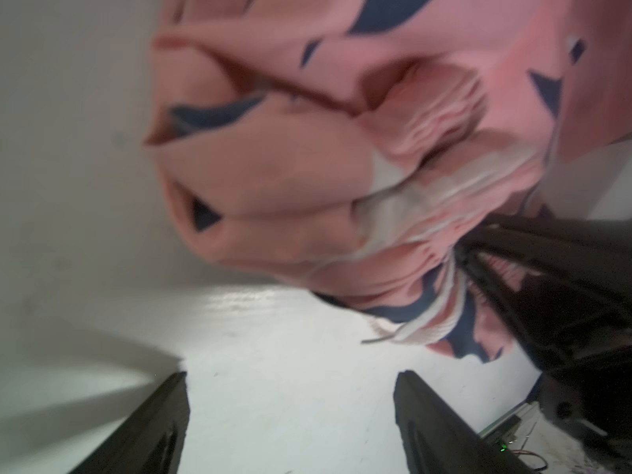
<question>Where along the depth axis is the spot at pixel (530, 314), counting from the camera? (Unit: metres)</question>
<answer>Looks like 0.131m.</answer>
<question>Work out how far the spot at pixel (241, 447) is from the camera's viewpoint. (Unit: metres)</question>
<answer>The camera is 0.121m from the spot at pixel (241, 447).</answer>
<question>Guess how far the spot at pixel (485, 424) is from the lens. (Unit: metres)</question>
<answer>Around 0.368m.</answer>
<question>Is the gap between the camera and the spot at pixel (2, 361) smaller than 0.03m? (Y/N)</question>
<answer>N.</answer>
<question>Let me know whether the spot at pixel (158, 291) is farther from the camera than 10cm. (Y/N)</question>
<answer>N.</answer>
